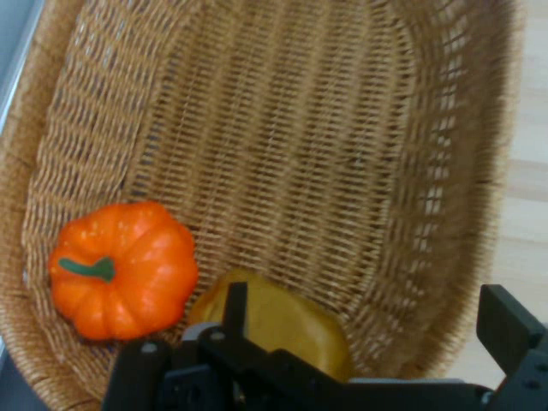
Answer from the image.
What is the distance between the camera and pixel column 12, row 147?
12 inches
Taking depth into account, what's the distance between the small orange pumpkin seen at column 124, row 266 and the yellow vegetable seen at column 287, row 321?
4 inches
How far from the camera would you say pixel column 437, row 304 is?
10 inches
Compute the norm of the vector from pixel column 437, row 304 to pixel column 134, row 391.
7 inches
